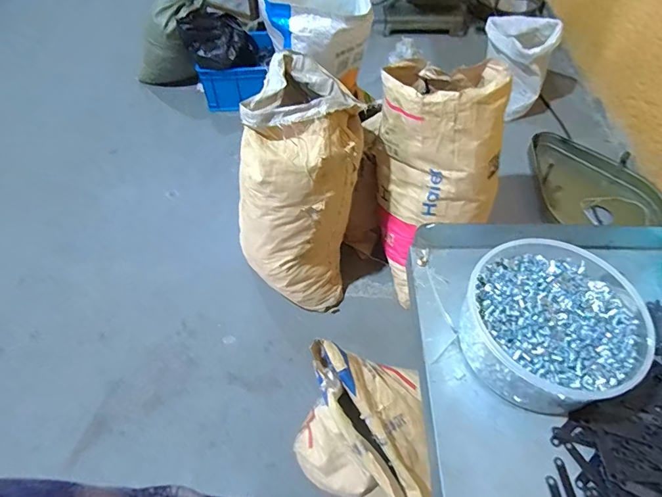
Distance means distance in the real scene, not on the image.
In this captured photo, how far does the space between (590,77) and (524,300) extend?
2.071 m

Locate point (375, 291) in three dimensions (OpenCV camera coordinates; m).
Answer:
(0.148, 0.142, 1.389)

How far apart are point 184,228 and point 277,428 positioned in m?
0.900

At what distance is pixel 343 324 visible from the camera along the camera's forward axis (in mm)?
1321

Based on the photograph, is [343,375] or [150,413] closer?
[343,375]

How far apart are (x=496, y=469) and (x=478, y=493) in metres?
0.024

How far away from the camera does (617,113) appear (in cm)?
179.7

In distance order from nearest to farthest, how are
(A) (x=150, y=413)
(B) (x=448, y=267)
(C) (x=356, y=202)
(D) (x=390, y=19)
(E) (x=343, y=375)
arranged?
(B) (x=448, y=267) → (E) (x=343, y=375) → (A) (x=150, y=413) → (C) (x=356, y=202) → (D) (x=390, y=19)

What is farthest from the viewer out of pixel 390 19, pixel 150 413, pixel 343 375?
pixel 390 19

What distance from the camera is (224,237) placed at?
5.304 feet

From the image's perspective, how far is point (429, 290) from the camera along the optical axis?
44.8 centimetres

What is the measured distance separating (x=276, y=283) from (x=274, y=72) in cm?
57.8

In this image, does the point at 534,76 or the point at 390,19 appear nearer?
the point at 534,76

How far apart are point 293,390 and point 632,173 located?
1.458 m

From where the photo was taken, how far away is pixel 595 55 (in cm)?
194.0

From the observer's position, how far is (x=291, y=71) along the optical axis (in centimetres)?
114.4

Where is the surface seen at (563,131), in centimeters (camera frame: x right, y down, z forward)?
(107.1, -53.9, 194.2)

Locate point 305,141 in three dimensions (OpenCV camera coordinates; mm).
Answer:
(-60, -255, 1007)

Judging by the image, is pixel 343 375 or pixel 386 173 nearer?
pixel 343 375

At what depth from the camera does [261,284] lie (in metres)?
1.433

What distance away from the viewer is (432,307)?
43.4 cm

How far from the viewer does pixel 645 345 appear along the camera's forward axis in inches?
13.93

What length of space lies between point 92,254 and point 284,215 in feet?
3.421
